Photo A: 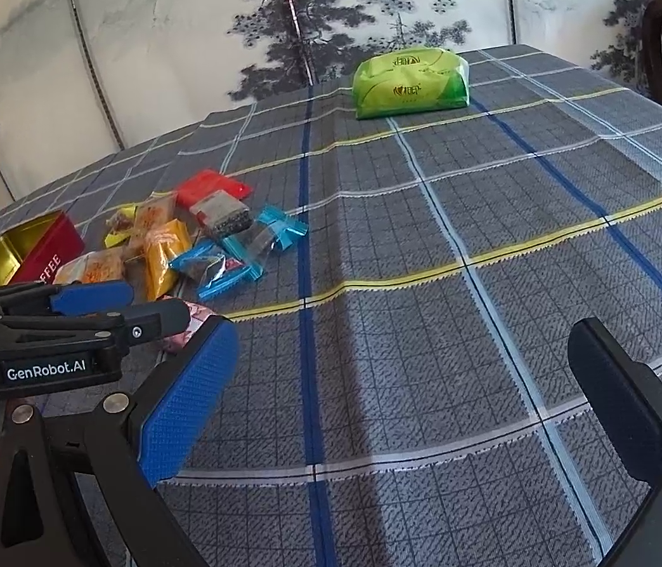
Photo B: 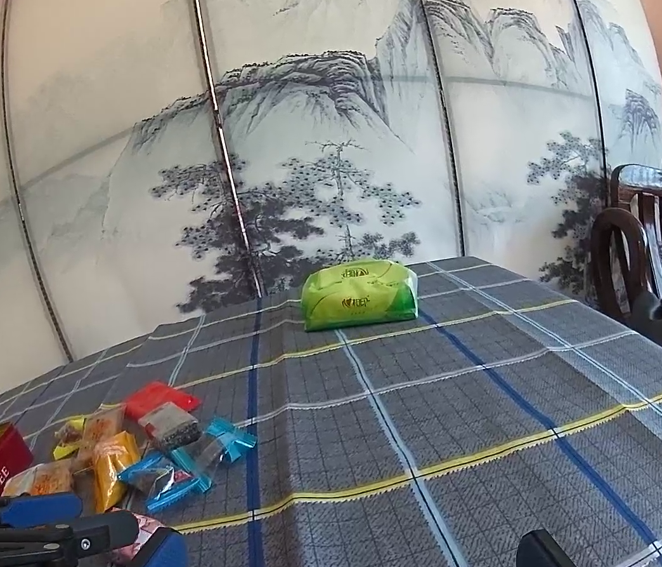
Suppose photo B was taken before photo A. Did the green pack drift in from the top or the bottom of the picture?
The bottom
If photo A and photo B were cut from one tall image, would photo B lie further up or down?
Up
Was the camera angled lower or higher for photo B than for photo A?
Higher
